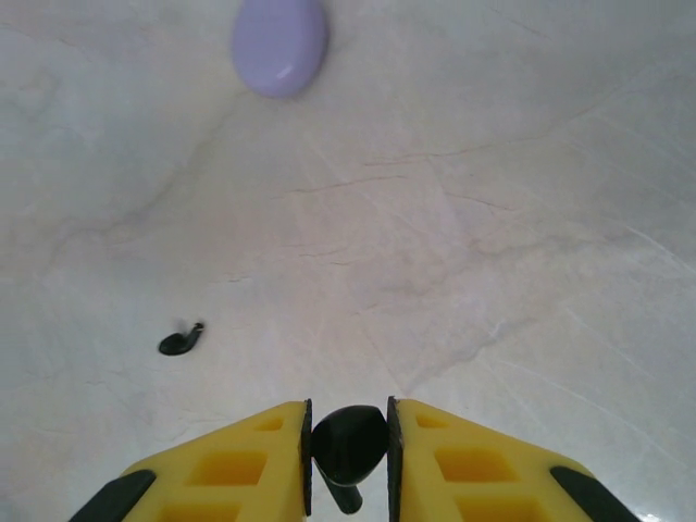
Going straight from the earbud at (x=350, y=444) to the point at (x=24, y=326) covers 17.0 inches.
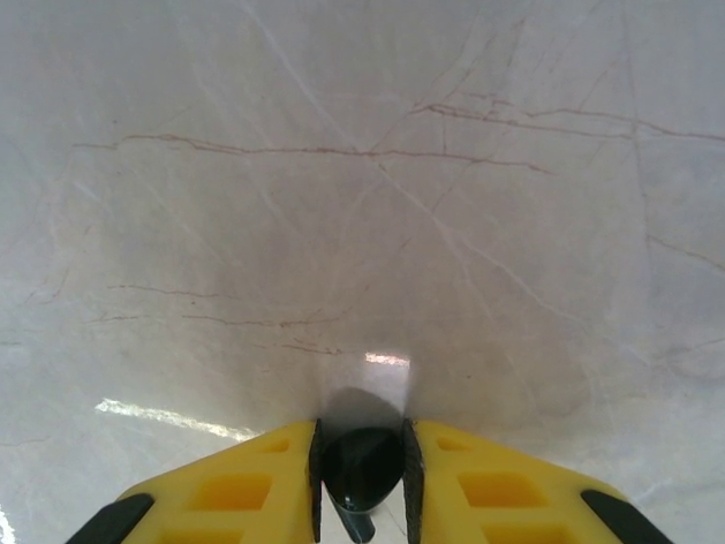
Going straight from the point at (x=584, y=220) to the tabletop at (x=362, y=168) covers 1.4 inches.
